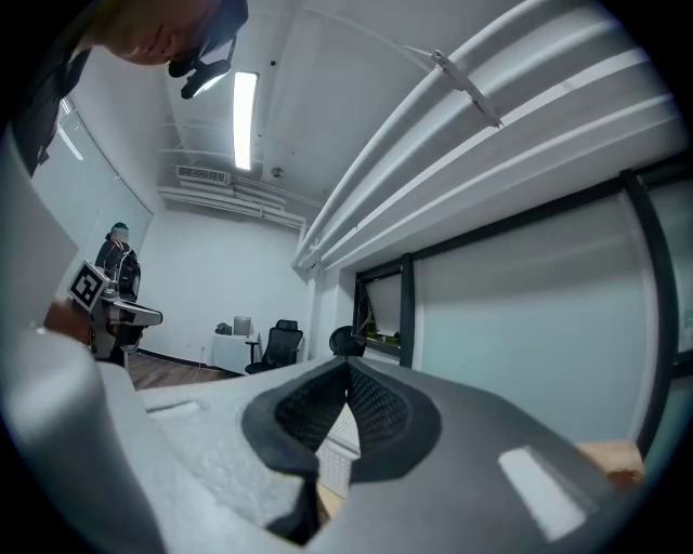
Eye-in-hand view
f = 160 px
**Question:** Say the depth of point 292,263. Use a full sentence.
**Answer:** The camera sees point 292,263 at a depth of 294 cm.

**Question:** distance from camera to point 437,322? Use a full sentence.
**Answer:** From the look of it, point 437,322 is 119 cm from the camera.

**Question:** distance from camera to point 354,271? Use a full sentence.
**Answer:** From the look of it, point 354,271 is 230 cm from the camera.

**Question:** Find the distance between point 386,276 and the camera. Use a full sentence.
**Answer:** The camera is separated from point 386,276 by 181 cm.

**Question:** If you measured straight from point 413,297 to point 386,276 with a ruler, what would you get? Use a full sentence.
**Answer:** Point 413,297 and point 386,276 sit about 48 cm from each other.

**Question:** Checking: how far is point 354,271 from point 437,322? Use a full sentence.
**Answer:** Taking depth into account, point 354,271 and point 437,322 are 135 cm apart.

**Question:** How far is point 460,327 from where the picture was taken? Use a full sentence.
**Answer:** Seen from the camera, point 460,327 lies at a depth of 100 cm.

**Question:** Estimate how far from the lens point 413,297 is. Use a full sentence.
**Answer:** Point 413,297 lies at roughly 140 cm from the camera.

